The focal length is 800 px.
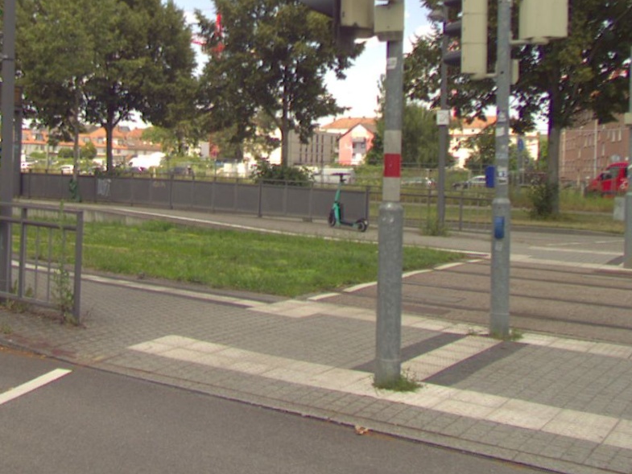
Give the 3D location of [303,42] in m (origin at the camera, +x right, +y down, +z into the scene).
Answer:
(-0.47, -7.26, 30.93)

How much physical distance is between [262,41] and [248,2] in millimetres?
1588

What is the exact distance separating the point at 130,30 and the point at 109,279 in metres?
25.9

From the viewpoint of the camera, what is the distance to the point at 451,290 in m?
10.5

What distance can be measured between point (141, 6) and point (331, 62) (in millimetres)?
9249

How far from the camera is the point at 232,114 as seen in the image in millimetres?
33582

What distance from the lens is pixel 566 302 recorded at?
32.9 ft

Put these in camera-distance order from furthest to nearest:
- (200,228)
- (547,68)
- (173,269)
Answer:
(547,68) → (200,228) → (173,269)

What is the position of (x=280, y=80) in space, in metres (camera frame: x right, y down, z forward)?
(-1.47, -6.21, 33.05)

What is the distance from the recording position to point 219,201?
20.9m

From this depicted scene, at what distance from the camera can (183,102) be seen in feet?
110

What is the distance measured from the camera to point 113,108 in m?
37.7

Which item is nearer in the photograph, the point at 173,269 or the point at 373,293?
the point at 373,293

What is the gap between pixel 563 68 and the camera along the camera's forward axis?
2877 cm

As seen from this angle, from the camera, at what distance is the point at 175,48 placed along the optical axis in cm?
3624

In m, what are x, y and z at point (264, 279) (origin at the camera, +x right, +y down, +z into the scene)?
(-0.63, 0.49, 9.75)

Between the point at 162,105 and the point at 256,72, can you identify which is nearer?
the point at 256,72

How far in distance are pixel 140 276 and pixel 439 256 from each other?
574 cm

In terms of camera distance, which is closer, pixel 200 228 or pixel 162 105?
pixel 200 228

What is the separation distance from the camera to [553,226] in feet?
80.0

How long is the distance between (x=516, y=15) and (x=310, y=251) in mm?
7508

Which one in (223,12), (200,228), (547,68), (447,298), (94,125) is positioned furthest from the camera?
(94,125)

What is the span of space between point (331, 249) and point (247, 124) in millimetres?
20743
